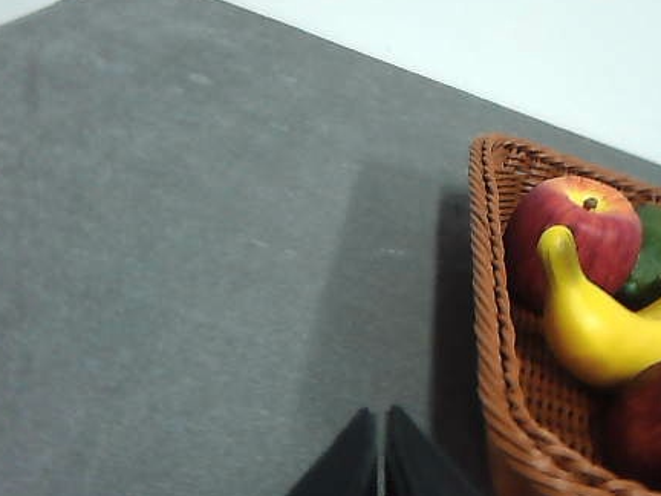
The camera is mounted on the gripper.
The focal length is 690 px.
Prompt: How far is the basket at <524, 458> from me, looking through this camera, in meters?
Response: 0.21

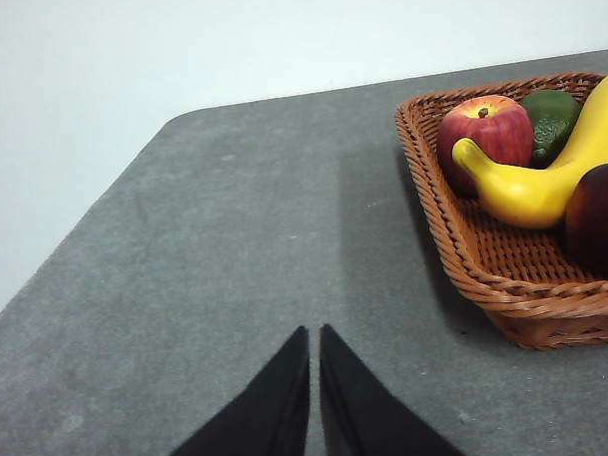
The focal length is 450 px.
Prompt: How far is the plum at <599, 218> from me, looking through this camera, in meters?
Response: 0.24

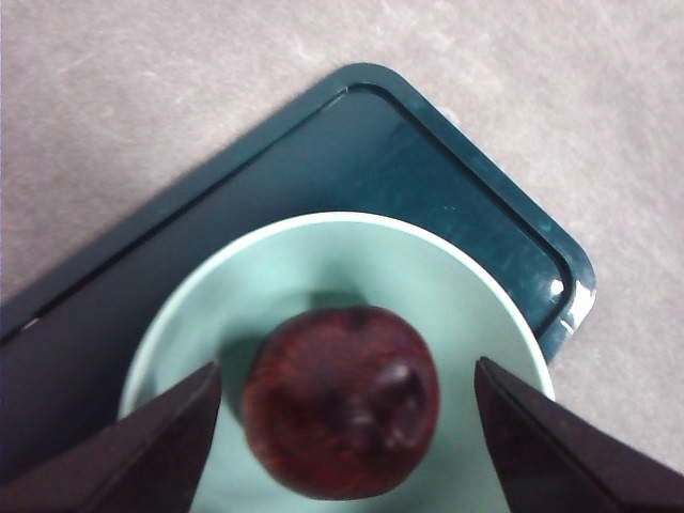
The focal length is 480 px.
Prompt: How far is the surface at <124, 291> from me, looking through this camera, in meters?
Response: 0.19

